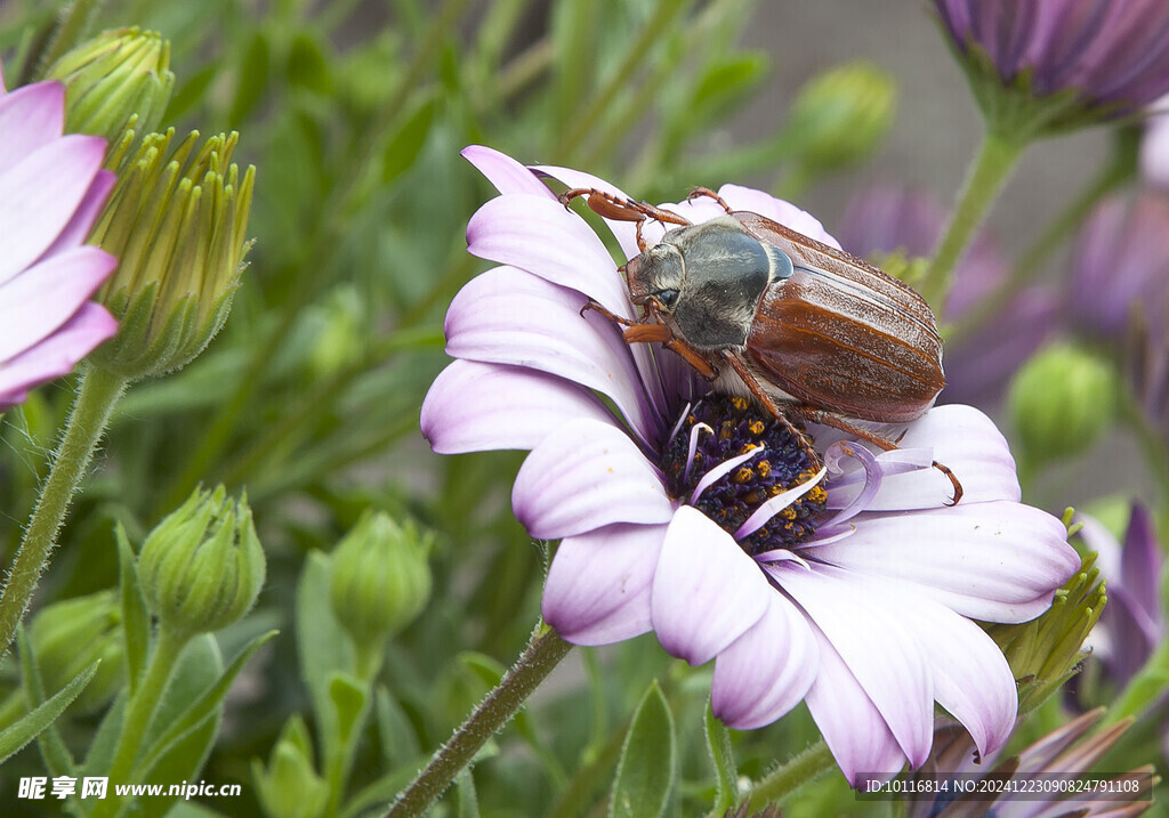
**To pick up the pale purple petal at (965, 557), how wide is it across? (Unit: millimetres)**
7 millimetres or so.

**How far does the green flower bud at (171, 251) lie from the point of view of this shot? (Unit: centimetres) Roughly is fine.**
Its depth is about 12 centimetres.

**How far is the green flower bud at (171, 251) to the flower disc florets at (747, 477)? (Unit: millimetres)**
I get 45 millimetres.

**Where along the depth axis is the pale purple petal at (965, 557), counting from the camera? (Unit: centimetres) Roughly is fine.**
Looks like 13 centimetres.

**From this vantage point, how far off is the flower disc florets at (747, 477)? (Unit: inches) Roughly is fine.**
Roughly 5 inches.

